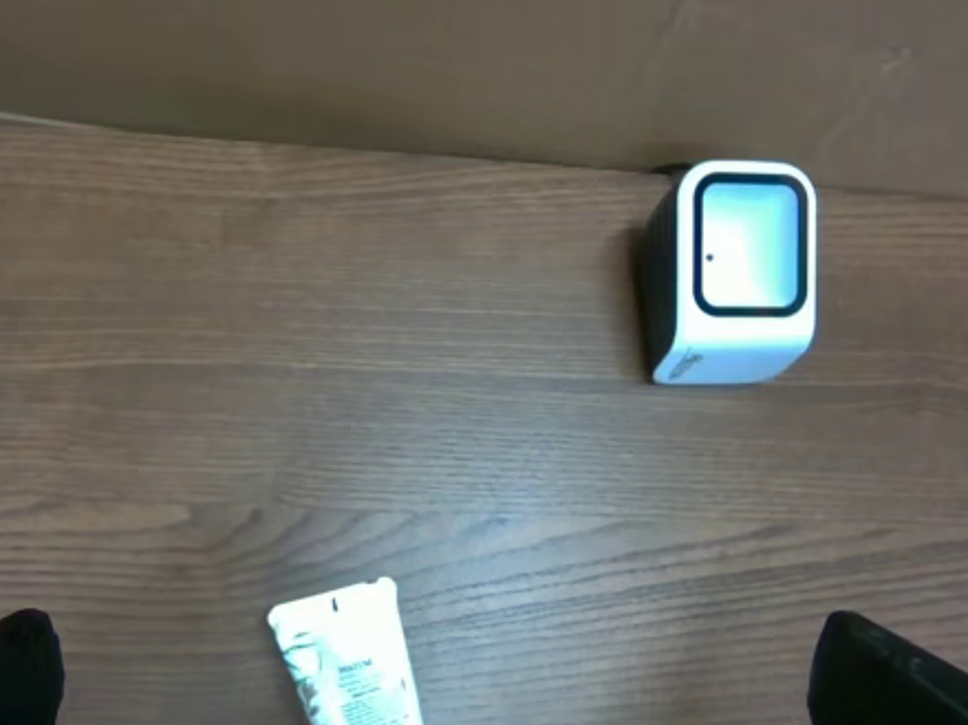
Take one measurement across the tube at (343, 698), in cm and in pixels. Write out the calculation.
True span ≈ 6.0 cm
Opposite edges: (303, 707), (414, 684)
Span in pixels = √((414 - 303)² + (707 - 684)²) = 113 px
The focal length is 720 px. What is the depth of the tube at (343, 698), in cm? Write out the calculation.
Depth = focal length × true span / span in pixels = 720 × 6.0 / 113 = 38.2 cm
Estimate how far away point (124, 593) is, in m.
0.40
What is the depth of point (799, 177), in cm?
42.4
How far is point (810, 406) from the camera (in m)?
0.48
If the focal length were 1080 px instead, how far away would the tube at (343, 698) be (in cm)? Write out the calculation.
Depth = focal length × true span / span in pixels = 1080 × 6.0 / 113 = 57.3 cm
